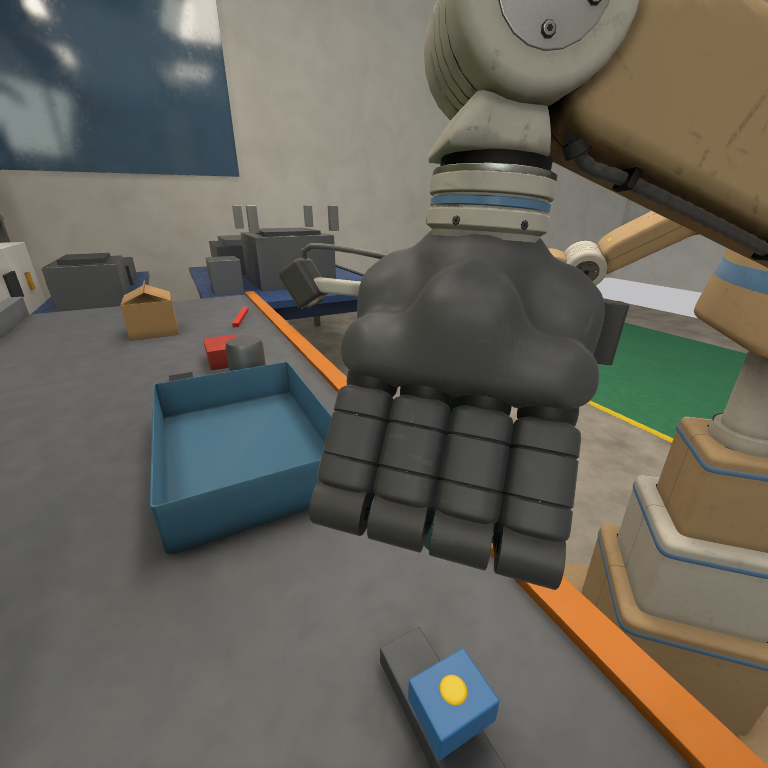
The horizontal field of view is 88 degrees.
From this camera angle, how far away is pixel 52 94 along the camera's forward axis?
11.276 ft

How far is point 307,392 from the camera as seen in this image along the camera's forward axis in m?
0.861

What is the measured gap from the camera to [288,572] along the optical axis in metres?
0.531

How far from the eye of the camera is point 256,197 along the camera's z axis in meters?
4.478

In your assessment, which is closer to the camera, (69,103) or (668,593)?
(668,593)

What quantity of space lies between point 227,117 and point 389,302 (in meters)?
4.995

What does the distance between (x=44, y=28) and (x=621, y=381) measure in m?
5.620

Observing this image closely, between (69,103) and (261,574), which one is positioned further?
(69,103)

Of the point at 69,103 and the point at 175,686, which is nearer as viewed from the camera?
the point at 175,686

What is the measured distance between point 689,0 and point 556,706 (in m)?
0.528

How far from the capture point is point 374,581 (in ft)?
1.702

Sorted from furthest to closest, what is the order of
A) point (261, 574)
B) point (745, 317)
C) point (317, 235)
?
point (317, 235) > point (745, 317) > point (261, 574)

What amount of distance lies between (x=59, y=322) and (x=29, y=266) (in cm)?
219.7

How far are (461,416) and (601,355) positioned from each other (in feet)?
0.270

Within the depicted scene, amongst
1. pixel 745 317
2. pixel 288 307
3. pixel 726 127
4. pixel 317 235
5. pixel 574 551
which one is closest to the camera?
pixel 726 127

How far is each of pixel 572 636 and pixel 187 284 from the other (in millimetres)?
4931

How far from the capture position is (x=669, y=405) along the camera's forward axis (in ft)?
9.375

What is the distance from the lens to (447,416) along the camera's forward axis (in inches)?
7.18

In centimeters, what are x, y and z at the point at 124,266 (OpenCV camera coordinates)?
(-182.0, -82.4, 275.8)

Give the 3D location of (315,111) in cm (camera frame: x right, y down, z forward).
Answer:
(-77.2, -307.1, 443.2)

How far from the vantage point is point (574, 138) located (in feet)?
0.580

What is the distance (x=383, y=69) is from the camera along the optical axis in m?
4.594

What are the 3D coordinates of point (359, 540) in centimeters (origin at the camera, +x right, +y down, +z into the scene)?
(-3.6, 23.2, 58.2)
